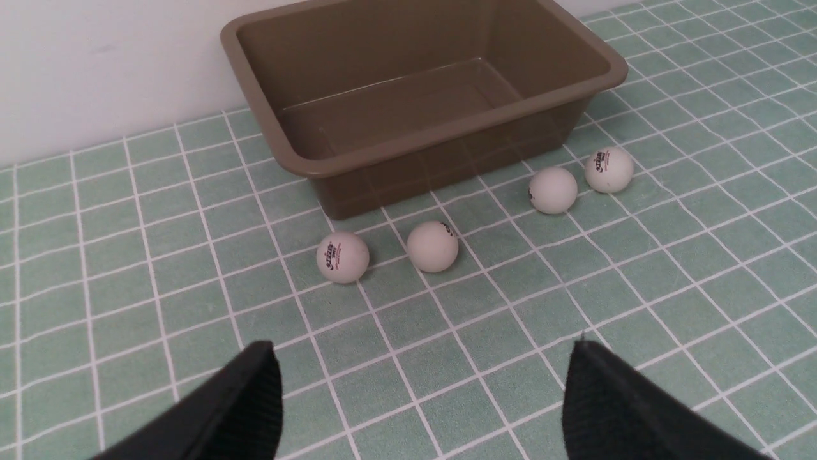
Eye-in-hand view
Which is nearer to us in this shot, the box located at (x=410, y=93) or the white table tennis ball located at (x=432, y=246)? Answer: The white table tennis ball
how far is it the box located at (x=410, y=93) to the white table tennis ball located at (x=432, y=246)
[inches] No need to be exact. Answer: About 9 in
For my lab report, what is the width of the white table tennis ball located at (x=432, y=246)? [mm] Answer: About 38 mm
